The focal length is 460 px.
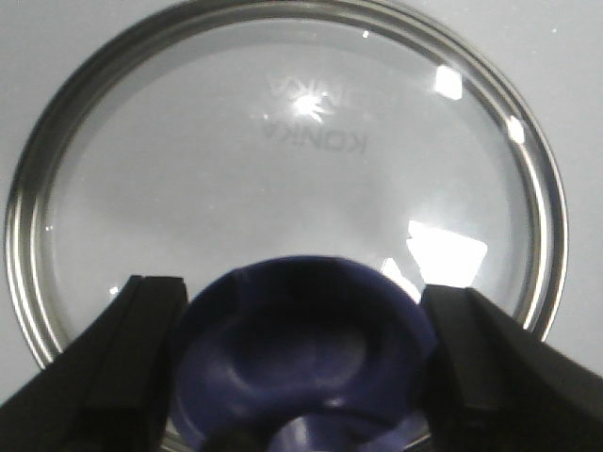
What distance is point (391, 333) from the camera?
3.65 inches

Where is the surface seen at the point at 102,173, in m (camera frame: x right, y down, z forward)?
(-0.065, -0.010, 0.150)

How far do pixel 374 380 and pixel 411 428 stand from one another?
12 mm

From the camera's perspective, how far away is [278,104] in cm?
14.7

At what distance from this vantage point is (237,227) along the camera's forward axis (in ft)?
0.51

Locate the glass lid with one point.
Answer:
(284, 169)

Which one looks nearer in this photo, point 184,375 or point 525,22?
point 184,375

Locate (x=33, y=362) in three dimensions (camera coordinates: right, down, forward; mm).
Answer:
(-96, 56, 167)

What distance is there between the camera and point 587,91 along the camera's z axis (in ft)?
0.48

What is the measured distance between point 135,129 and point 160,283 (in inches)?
2.62

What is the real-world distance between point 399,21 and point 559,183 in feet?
0.24

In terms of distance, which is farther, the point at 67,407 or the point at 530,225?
the point at 530,225

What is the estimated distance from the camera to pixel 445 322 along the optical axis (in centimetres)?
9.4

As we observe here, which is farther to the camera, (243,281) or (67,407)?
(243,281)

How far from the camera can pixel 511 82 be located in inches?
5.73

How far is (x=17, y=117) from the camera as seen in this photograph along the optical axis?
0.14m

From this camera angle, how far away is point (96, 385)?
73mm

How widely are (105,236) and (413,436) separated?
11.4cm
